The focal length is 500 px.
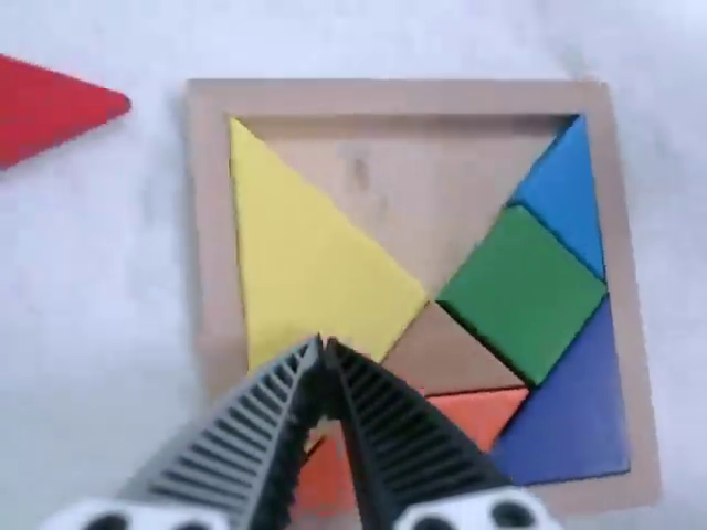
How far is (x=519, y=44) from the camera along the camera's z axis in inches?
6.05

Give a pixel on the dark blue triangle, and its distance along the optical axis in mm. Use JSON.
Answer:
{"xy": [574, 415], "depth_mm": 139}

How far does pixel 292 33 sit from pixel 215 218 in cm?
5.8

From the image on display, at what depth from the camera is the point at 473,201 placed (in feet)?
0.472

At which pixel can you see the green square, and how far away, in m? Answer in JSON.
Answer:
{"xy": [523, 288], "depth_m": 0.139}

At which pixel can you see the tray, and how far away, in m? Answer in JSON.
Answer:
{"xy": [204, 221], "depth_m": 0.131}

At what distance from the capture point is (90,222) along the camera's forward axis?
129mm

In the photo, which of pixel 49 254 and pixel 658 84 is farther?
pixel 658 84

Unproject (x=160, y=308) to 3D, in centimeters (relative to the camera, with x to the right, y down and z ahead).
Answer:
(-5.0, 1.1, 12.9)

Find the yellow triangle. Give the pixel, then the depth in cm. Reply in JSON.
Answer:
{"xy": [304, 260], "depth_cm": 13.3}

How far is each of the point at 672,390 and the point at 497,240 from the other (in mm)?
72

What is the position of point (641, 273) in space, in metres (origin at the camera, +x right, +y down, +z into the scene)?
(0.088, 0.003, 0.153)

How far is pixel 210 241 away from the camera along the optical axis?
131 mm

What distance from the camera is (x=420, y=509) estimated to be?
7.5cm

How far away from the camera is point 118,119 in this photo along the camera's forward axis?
0.434 ft

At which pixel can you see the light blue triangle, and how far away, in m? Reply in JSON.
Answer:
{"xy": [565, 193], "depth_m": 0.143}

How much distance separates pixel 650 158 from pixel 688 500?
0.104 metres

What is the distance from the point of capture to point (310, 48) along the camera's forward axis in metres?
0.143

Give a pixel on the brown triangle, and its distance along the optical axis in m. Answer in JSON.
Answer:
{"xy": [451, 356], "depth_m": 0.135}

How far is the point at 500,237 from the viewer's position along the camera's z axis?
0.140m

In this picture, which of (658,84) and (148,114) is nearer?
(148,114)

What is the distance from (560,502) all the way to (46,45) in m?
0.183
